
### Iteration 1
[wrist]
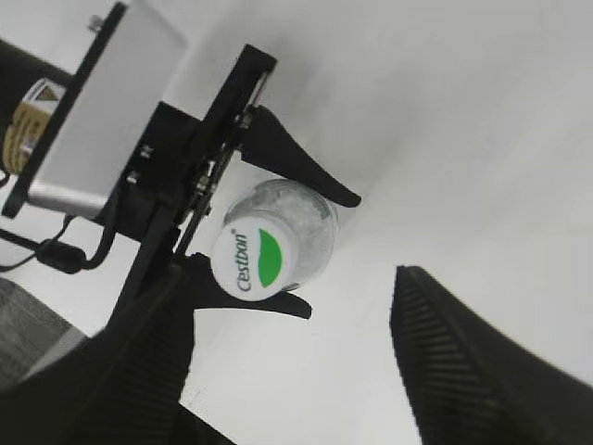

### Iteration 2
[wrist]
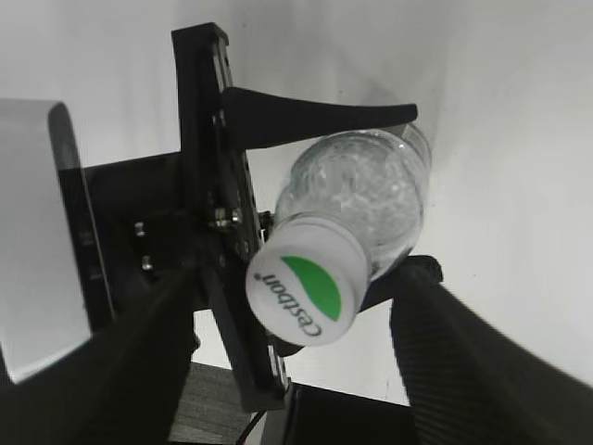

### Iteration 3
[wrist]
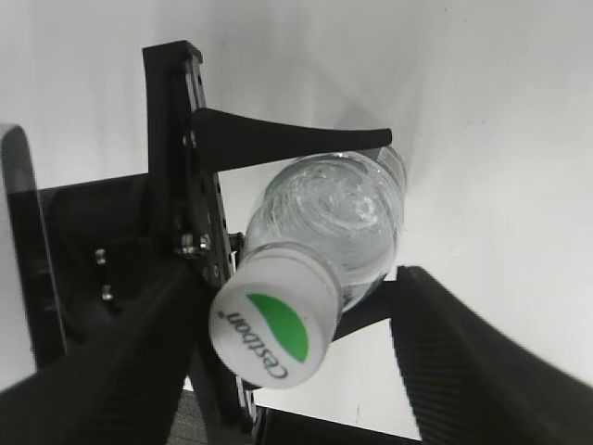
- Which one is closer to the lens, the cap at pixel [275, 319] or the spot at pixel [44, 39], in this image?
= cap at pixel [275, 319]
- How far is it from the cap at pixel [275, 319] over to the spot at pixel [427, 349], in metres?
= 0.035
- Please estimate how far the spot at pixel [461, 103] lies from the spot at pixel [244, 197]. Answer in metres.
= 0.148
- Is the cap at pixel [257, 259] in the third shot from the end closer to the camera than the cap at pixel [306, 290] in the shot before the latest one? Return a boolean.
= false
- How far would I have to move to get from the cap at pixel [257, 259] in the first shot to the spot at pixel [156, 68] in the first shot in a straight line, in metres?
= 0.072
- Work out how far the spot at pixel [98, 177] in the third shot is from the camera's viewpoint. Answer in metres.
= 0.332
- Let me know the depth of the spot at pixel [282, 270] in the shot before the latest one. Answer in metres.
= 0.116
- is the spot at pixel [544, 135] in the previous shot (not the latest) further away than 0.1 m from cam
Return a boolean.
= true
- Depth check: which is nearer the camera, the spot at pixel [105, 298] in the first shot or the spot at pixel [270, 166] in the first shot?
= spot at pixel [270, 166] in the first shot
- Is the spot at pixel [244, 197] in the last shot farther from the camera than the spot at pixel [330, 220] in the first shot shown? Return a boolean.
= true
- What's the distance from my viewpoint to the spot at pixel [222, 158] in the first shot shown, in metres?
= 0.219
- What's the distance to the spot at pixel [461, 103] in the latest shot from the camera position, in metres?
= 0.254
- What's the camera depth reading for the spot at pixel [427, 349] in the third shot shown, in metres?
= 0.095
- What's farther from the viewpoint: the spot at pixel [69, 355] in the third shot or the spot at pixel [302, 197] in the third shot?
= spot at pixel [302, 197] in the third shot
